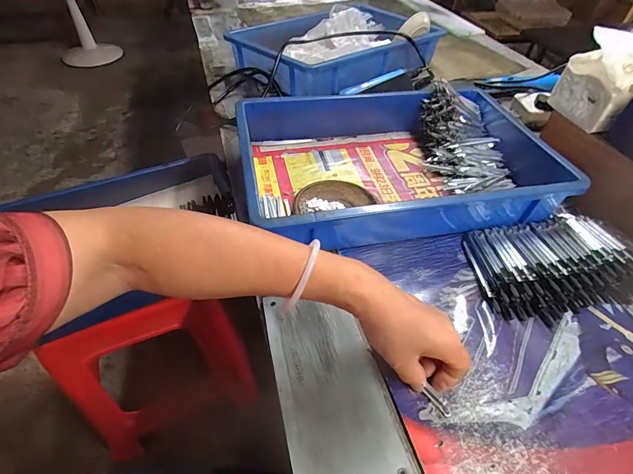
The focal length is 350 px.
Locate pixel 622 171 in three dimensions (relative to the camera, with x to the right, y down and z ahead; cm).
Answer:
(39.9, -8.5, 46.1)

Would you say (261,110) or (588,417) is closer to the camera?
(588,417)

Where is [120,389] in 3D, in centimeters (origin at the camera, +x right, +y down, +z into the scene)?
(-51.5, 40.3, 92.8)

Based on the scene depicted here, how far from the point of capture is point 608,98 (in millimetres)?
444

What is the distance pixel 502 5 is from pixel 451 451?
232.1 centimetres

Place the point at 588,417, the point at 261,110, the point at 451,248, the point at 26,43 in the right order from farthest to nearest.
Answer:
1. the point at 26,43
2. the point at 261,110
3. the point at 451,248
4. the point at 588,417

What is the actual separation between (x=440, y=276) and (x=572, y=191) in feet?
0.663

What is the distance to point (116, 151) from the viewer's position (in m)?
1.566

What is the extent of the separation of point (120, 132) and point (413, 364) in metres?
1.768

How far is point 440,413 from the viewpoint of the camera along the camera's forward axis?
0.326 m

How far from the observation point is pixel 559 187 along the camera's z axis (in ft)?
1.448

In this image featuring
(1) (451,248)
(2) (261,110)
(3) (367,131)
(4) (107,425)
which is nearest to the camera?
(1) (451,248)

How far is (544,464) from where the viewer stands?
30.1 centimetres

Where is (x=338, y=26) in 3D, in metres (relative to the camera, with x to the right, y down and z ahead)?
(0.049, -0.462, 0.774)

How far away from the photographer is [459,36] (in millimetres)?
971

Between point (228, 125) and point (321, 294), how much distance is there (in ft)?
1.475

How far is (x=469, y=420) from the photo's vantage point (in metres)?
0.324

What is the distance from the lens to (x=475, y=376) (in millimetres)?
350

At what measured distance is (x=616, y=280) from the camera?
41.4 cm

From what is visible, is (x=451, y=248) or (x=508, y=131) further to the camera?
(x=508, y=131)

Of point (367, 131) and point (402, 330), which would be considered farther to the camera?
point (367, 131)

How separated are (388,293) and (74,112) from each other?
6.440 ft

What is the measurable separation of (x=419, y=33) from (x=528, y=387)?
0.713m
